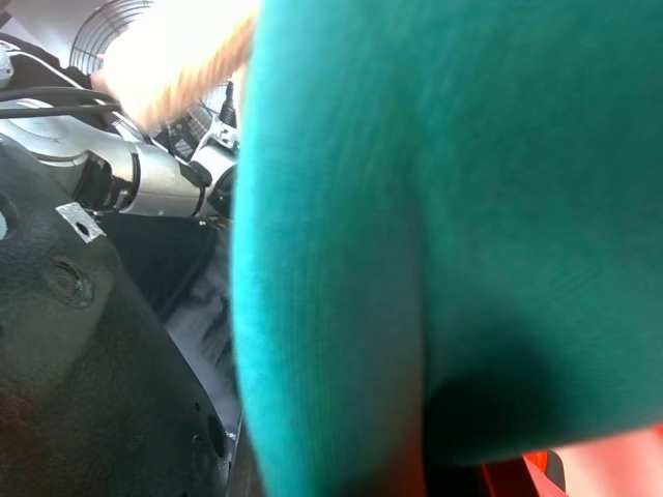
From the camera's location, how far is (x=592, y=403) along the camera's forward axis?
0.201 feet

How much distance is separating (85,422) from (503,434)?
18.3 cm

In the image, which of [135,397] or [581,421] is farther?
[135,397]

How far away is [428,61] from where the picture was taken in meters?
0.05

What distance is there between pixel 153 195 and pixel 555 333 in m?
0.35

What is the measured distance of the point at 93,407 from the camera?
0.613 ft

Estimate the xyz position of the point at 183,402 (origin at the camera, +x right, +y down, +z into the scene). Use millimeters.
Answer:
(-93, 101, 265)

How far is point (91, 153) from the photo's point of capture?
295mm

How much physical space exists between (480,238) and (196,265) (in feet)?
2.11

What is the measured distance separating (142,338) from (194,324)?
420 millimetres

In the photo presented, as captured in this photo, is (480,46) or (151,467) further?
(151,467)

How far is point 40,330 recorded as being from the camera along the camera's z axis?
173mm

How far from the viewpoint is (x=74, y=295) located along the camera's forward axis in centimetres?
20.0

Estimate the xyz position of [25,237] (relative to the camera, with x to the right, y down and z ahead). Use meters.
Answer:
(-0.139, -0.005, 0.187)

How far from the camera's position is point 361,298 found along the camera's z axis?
0.05 m

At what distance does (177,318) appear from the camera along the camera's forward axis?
63.0cm

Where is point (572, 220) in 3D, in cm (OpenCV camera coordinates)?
(3.2, -0.4, 5.3)

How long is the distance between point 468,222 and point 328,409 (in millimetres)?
31

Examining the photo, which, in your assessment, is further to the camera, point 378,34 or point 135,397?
point 135,397

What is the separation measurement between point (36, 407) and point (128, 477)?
60 millimetres

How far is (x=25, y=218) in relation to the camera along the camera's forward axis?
19.4 centimetres
